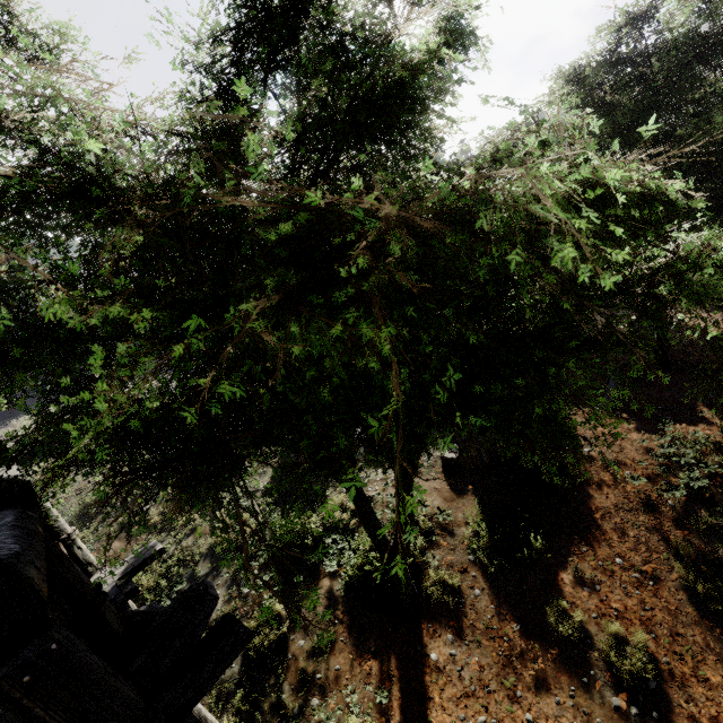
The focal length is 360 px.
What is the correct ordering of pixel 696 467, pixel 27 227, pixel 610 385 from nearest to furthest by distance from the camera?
pixel 27 227 < pixel 696 467 < pixel 610 385

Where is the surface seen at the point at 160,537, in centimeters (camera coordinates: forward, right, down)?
(975, -541, 474)

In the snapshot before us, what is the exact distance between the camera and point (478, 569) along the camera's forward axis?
6855mm

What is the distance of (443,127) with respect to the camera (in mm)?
6629

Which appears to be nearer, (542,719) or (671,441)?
(542,719)

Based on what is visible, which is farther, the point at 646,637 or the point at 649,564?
the point at 649,564

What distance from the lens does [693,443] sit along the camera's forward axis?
25.2 ft

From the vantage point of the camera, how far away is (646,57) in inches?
285

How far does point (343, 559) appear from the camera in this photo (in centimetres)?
742

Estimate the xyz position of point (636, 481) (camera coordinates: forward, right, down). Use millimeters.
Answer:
(7395, 5627, 2461)

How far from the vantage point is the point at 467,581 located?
265 inches

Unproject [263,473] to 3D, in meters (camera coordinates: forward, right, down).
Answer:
(11.08, -2.99, 3.44)

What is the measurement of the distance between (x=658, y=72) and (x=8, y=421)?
37.0 m

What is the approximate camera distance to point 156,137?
389 cm

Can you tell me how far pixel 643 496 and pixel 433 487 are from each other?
167 inches

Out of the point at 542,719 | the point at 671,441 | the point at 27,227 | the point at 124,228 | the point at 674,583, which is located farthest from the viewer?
the point at 671,441

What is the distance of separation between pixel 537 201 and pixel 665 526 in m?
7.04

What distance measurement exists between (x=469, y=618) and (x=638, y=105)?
1028 centimetres

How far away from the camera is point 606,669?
5.35m

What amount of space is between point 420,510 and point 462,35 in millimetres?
8085

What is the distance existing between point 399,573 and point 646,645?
680 cm

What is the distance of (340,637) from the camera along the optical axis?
6457mm

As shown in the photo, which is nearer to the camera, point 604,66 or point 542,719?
point 542,719
